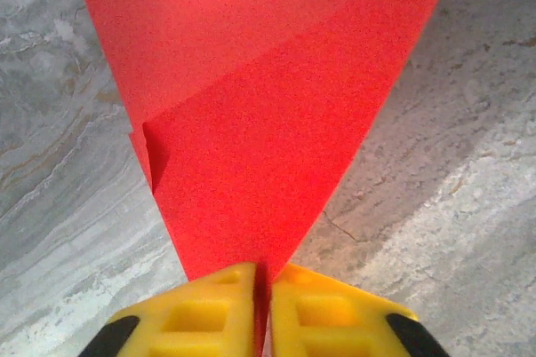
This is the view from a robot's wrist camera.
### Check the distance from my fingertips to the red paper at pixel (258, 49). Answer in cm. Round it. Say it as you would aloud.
Seven centimetres.

